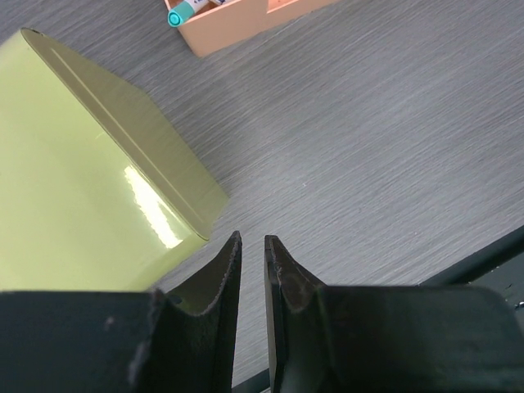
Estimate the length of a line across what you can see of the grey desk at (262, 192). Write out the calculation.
Physical size ≈ 39.1 cm
Edges: (262, 33), (262, 369)
Apparent size = 369 - 33 = 336 px
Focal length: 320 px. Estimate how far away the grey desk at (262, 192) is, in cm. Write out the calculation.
Distance = focal length × physical size / apparent size = 320 × 39.1 / 336 = 37.2 cm
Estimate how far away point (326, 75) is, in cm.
35.1
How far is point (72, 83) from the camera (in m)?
0.17
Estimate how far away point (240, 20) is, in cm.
29.4
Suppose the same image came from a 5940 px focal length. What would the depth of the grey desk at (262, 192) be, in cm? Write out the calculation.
Distance = focal length × physical size / apparent size = 5940 × 39.1 / 336 = 691.2 cm
